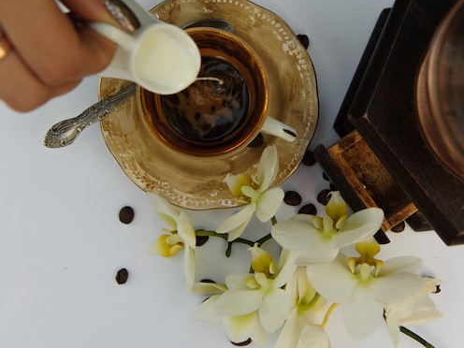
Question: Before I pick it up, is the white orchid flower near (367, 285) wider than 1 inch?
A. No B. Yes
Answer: B

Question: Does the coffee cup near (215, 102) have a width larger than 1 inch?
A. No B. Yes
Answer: B

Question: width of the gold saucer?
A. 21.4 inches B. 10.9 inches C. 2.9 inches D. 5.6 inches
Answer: D

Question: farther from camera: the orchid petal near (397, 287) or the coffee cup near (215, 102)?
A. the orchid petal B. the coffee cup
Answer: B

